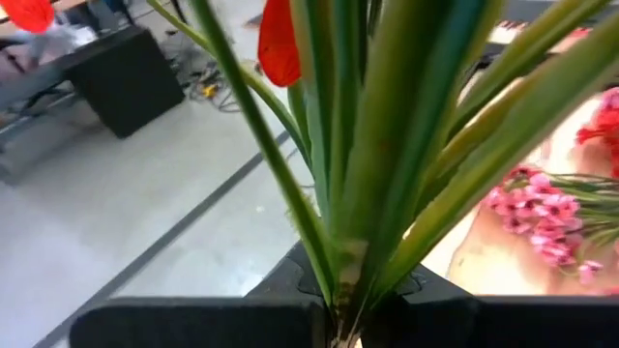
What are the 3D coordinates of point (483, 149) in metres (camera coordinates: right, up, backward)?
(0.037, 0.006, -0.068)

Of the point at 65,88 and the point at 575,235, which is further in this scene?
the point at 65,88

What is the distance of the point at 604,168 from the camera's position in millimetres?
438

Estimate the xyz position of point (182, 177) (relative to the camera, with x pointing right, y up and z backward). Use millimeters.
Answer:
(-791, -1, -1901)

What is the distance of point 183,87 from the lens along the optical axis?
8.712ft

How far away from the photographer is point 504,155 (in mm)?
66

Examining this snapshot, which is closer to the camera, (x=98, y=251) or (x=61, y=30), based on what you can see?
(x=98, y=251)

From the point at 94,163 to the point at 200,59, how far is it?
1.37 meters

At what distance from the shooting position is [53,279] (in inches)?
61.25

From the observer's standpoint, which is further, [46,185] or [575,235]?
[46,185]

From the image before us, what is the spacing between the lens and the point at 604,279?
1.132ft

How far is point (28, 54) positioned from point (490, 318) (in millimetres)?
2894

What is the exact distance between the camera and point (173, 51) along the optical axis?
2.92 meters

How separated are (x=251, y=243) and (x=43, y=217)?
4.663 ft

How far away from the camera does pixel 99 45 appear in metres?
2.04

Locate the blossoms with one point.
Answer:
[279,43]

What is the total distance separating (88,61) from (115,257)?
1239 millimetres

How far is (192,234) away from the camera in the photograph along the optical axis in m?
1.59
